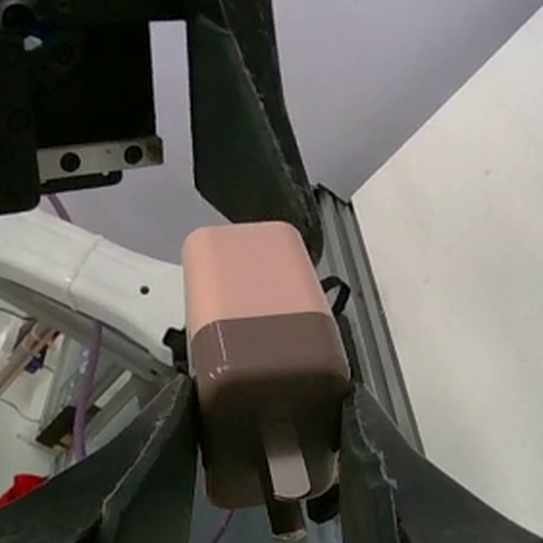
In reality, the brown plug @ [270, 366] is 2.6 cm wide.
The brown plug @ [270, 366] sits 12.7 cm from the camera.
